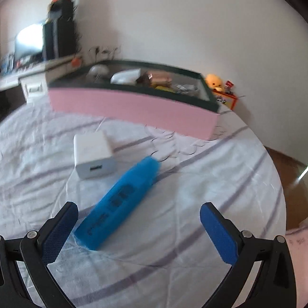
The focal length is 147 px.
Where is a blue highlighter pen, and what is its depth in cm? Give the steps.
Pixel: (118, 203)
Edge pixels: (107, 192), (130, 213)
Apparent span = √((130 − 107)² + (213 − 192)²) = 31 px
Real span ≈ 2.5 cm
Depth = focal length × real span ÷ apparent span = 147 × 2.5 ÷ 31 = 11.9 cm
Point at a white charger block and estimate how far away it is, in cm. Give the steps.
Pixel: (93, 154)
Edge pixels: (74, 158), (113, 151)
Apparent span = √((113 − 74)² + (158 − 151)²) = 40 px
Real span ≈ 3.8 cm
Depth = focal length × real span ÷ apparent span = 147 × 3.8 ÷ 40 = 14.0 cm
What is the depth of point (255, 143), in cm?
21.0
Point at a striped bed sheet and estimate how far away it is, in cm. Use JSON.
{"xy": [164, 237], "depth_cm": 10.5}
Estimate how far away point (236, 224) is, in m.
0.109
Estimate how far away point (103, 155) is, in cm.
13.5
